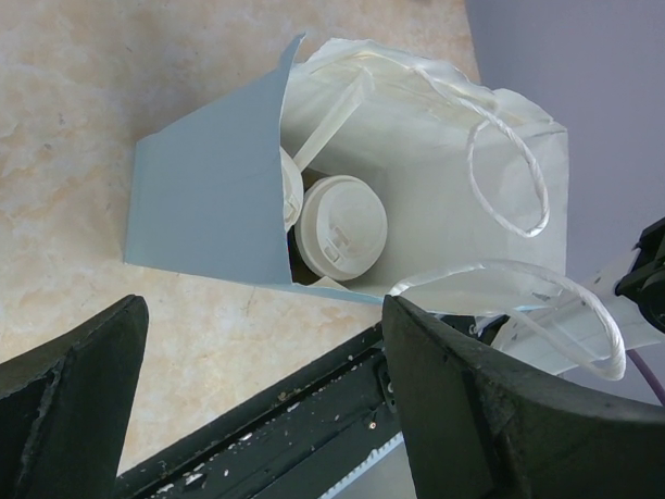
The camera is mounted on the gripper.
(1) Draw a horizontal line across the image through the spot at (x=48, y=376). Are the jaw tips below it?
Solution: No
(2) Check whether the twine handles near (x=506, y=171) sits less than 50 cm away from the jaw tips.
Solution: Yes
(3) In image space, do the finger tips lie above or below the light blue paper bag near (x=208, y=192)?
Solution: Below
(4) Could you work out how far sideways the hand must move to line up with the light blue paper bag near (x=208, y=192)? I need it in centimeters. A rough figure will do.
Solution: 3 cm left
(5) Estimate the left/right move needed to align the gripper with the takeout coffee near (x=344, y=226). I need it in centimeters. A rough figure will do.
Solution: 7 cm right
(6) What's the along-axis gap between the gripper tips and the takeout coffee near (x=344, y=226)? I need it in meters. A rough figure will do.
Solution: About 0.19 m
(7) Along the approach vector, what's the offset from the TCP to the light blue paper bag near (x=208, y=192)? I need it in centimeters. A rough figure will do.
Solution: About 12 cm
